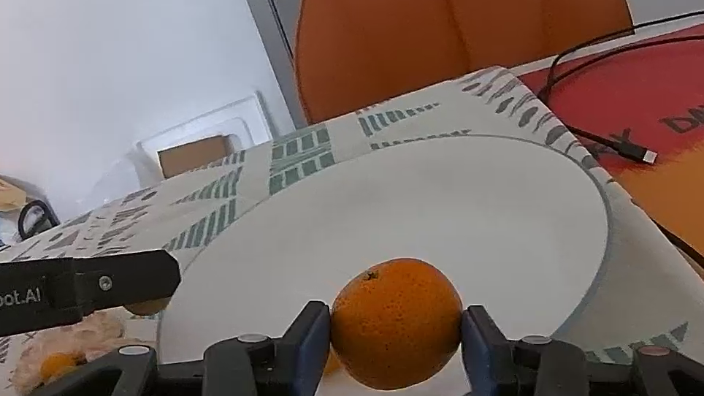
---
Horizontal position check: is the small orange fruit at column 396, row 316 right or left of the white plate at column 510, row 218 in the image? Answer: left
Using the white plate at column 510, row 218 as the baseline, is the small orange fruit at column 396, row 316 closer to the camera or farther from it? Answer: closer
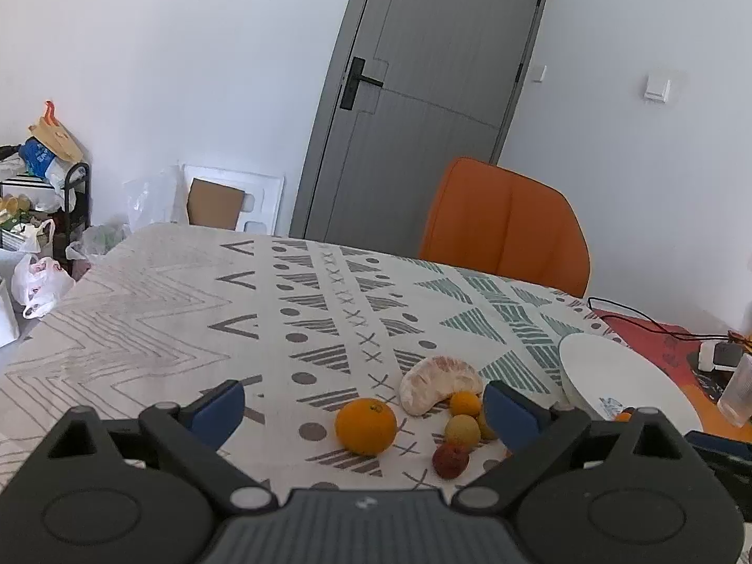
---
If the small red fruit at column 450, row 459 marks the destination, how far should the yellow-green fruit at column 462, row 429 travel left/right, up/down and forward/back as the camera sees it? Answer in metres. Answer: left 0.012 meters, down 0.012 meters and back 0.022 meters
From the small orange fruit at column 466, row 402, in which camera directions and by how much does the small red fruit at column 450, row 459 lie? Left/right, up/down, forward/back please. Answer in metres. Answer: left 0.022 meters, down 0.023 meters and back 0.052 meters
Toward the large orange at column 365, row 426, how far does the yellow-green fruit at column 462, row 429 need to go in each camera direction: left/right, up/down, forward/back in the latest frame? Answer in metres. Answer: left 0.067 meters, up 0.015 meters and back 0.027 meters
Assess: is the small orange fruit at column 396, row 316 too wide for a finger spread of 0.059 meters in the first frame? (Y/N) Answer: N
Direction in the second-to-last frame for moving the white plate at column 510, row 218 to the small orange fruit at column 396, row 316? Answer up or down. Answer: down
